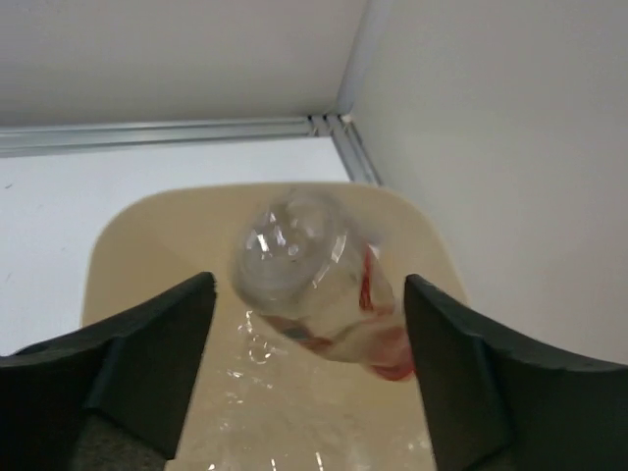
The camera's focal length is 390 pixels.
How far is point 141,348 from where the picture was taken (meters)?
0.090 meters
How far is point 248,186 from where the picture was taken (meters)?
0.224 meters
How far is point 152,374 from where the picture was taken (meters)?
0.096 meters
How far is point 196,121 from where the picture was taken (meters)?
0.613 meters
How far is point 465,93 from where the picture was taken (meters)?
0.440 meters
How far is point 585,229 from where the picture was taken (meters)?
0.331 meters
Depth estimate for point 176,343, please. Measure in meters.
0.111 meters
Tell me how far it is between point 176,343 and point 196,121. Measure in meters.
0.568 meters
